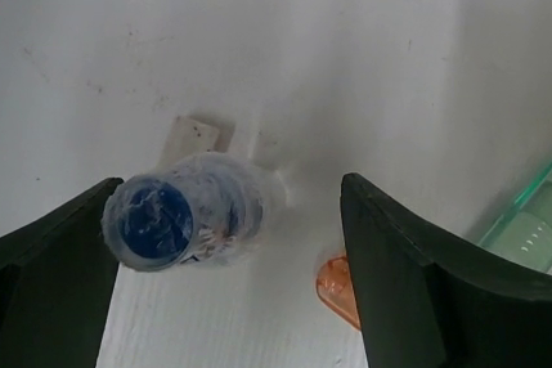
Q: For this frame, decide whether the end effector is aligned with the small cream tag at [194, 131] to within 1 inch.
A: nope
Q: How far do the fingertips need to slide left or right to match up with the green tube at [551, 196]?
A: 4.8 inches to the right
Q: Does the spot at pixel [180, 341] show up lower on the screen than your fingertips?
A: yep
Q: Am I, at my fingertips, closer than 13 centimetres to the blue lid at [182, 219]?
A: yep
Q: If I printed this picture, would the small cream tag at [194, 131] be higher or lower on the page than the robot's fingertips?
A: higher
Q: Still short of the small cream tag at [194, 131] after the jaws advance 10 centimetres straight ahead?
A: nope
